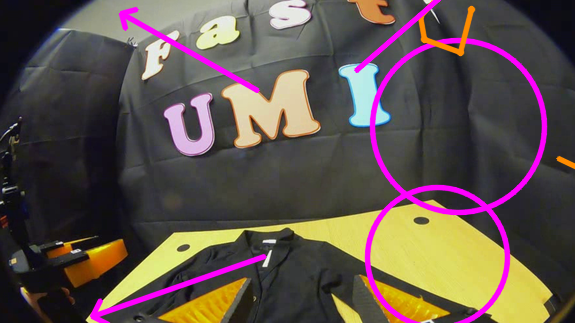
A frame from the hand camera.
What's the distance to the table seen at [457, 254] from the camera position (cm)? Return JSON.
{"answer_cm": 36.4}
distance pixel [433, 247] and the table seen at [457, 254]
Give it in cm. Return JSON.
{"answer_cm": 7.7}
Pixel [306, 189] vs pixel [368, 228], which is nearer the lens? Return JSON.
{"answer": "pixel [368, 228]"}
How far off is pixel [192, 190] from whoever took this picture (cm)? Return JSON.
{"answer_cm": 96.2}
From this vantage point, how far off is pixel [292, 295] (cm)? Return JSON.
{"answer_cm": 36.0}
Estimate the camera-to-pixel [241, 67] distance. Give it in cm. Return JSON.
{"answer_cm": 85.3}
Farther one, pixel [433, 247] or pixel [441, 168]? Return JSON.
{"answer": "pixel [441, 168]"}
